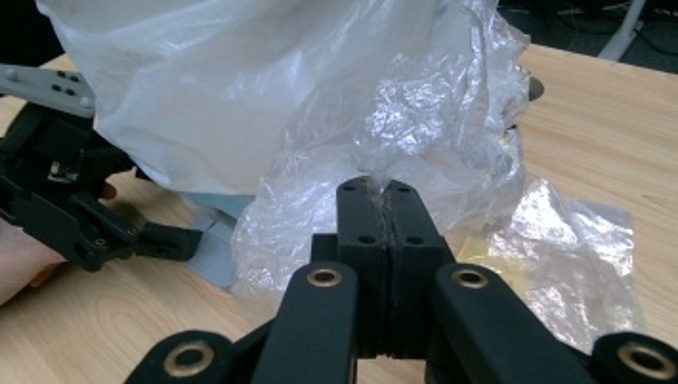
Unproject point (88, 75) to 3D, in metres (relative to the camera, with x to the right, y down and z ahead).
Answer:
(-0.112, -0.052, 0.186)

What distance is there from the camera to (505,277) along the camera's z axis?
259 mm

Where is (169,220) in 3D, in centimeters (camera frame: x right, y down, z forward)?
(-13.8, 2.3, 33.7)

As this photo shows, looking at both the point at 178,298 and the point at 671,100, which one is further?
the point at 671,100

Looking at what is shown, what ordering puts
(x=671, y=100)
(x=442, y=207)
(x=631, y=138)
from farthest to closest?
(x=671, y=100) > (x=631, y=138) > (x=442, y=207)

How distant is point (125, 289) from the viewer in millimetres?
295

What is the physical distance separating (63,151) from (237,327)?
0.491ft

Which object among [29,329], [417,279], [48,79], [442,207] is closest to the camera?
[417,279]

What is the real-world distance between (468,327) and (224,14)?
0.415 ft

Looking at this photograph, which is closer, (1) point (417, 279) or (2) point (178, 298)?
(1) point (417, 279)

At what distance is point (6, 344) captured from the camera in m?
0.28

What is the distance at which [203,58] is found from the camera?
0.15 m

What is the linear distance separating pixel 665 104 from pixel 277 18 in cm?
37.5

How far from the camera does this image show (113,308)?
0.938 ft

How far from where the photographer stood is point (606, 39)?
5.067ft

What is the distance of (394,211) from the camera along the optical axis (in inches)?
3.74

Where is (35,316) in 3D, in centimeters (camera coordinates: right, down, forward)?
(-21.4, 8.8, 28.9)

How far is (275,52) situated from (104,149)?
0.21 meters

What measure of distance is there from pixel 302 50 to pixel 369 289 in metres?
0.11

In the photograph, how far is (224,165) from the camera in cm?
19.3

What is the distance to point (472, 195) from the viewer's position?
13.1cm

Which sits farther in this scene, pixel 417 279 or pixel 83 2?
pixel 83 2

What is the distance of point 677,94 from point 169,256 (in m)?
0.45
